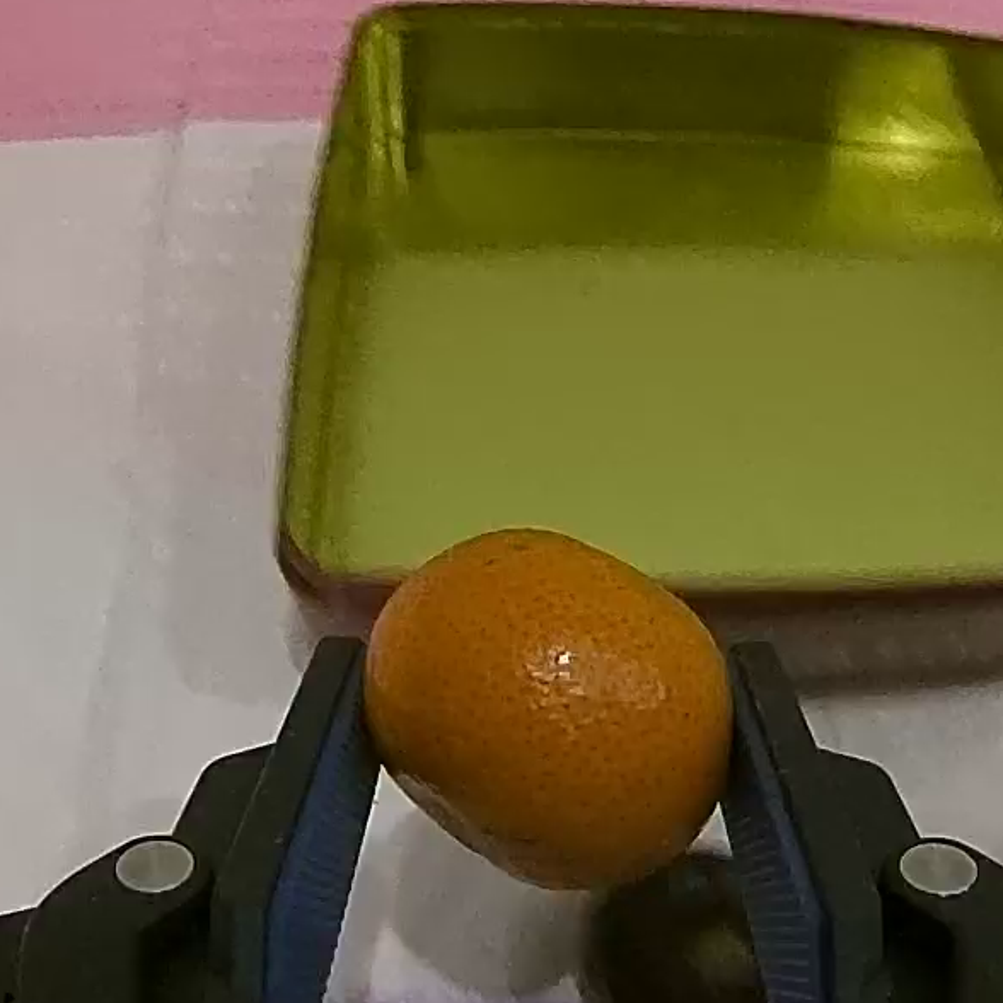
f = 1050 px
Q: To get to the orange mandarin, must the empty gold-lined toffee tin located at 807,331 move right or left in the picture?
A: left
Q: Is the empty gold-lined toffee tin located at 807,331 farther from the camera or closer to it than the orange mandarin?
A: farther
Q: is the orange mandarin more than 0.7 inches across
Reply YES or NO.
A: YES
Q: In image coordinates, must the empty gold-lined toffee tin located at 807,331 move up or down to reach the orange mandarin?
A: down
